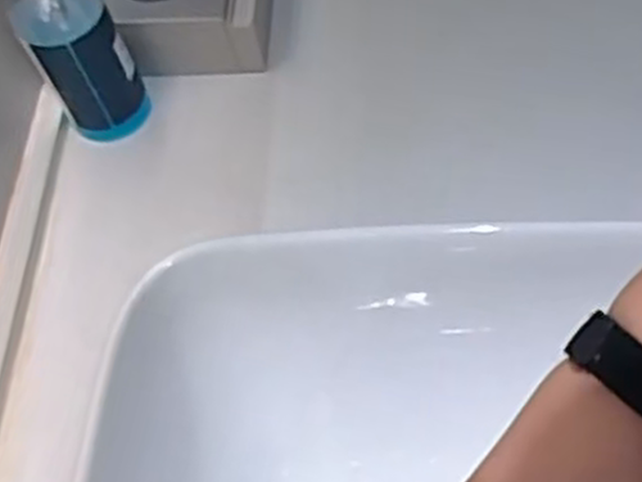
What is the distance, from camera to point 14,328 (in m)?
0.654

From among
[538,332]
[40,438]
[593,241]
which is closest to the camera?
[593,241]

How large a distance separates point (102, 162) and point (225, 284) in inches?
10.55

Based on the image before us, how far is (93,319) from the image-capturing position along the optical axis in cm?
69.7

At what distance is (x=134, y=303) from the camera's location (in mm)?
508

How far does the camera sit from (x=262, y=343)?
0.549 metres

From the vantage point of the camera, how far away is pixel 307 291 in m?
0.544

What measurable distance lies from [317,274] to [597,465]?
24.5 cm

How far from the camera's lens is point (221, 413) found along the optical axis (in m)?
0.539

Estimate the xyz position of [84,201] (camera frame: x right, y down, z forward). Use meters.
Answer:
(-0.179, -0.032, 0.733)

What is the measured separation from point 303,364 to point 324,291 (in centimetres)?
5.0

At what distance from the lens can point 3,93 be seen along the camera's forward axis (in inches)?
28.39

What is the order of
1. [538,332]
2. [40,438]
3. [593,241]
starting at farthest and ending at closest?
[40,438] > [538,332] > [593,241]

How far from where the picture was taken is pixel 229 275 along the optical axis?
0.529 m

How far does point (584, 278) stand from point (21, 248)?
0.396m

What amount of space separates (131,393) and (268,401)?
85 millimetres

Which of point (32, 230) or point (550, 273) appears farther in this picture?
point (32, 230)

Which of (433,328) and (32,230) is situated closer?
(433,328)

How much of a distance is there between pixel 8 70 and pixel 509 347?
42.3 centimetres

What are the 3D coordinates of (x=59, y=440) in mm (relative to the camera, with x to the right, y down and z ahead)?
(-172, 132, 652)

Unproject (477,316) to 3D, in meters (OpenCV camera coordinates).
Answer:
(0.097, 0.047, 0.558)

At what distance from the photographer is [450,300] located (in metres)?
0.554
